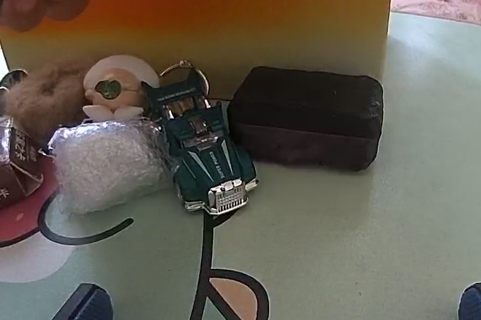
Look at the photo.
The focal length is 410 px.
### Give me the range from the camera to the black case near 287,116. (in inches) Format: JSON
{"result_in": 6.3}

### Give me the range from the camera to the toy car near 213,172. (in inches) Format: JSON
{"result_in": 5.7}

